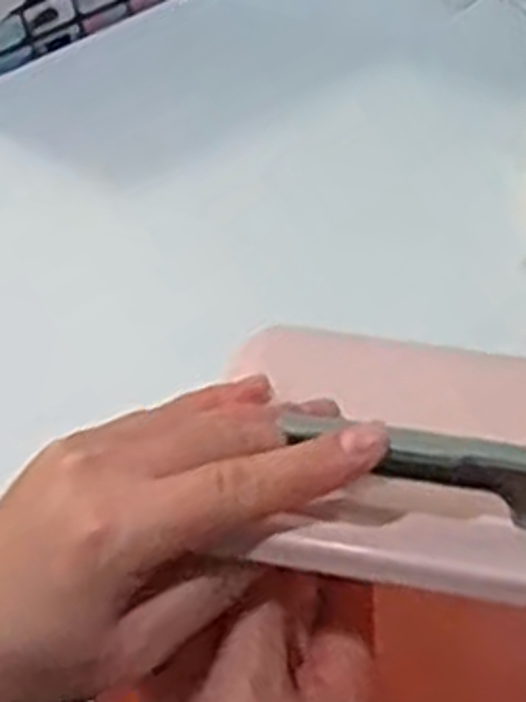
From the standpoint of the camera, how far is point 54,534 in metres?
0.365

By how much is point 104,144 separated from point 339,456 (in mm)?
582

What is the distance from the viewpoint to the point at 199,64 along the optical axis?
0.892 metres

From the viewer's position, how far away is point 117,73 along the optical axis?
2.938 ft

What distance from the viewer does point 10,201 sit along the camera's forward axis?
89.6 centimetres

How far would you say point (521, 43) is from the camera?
87.5cm

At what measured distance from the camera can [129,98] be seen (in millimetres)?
893

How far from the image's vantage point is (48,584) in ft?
1.197

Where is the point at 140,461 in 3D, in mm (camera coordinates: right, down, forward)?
(-37, 33, 376)

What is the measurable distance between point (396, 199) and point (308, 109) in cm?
9.3

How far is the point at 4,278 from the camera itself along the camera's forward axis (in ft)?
2.975

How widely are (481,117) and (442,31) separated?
0.076 metres

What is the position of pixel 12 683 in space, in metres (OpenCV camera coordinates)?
(-0.075, 0.098, 0.378)

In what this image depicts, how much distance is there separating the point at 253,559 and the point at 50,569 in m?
0.060

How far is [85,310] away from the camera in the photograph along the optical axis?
91.6cm

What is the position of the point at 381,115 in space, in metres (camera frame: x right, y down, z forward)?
(0.087, -0.173, 0.875)

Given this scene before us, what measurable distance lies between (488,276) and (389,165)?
0.108 metres

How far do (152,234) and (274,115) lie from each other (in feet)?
0.421
